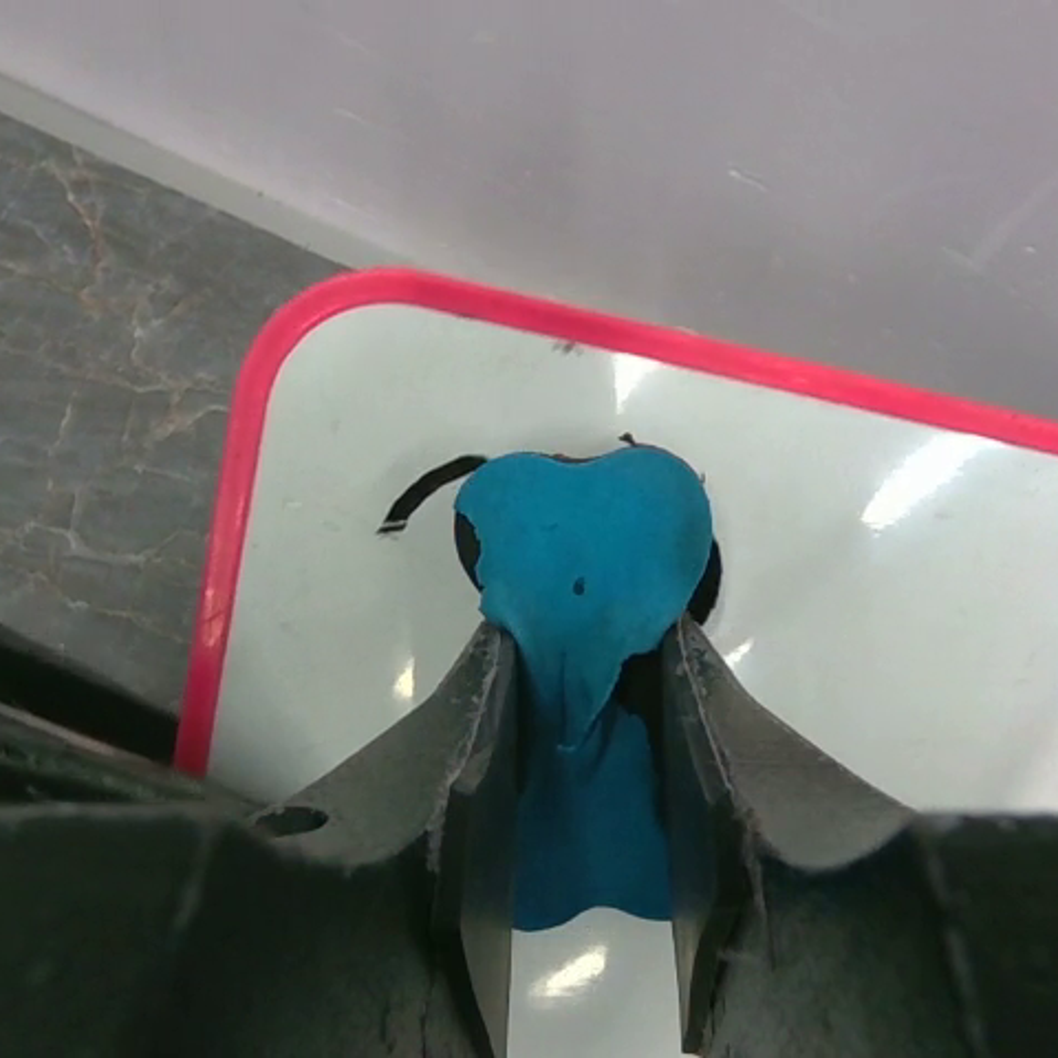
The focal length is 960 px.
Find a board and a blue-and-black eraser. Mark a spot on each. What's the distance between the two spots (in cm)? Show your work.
Board: at (999, 640), depth ~ 16.5 cm
Blue-and-black eraser: at (585, 552), depth ~ 13.5 cm
Offset across the image ~ 7.3 cm
Depth offset = 16.5 - 13.5 = 3.0 cm
Total distance = sqrt(offset across the image**2 + depth offset**2) = sqrt(7.3**2 + 3.0**2) = 7.9 cm
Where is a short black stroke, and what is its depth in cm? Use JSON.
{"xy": [426, 490], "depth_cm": 14.8}
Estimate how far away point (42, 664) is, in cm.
15.5
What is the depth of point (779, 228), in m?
0.375
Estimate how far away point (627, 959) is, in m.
0.167
